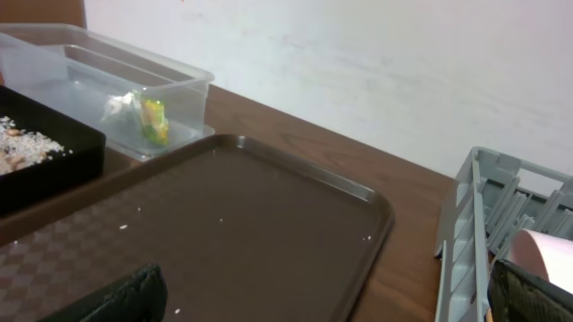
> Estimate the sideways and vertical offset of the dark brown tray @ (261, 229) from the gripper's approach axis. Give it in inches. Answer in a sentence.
It's 2.7 inches to the left and 5.5 inches down in the gripper's frame.
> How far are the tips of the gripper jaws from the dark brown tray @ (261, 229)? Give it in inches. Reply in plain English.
Distance from the fingertips to the dark brown tray @ (261, 229): 11.0 inches.
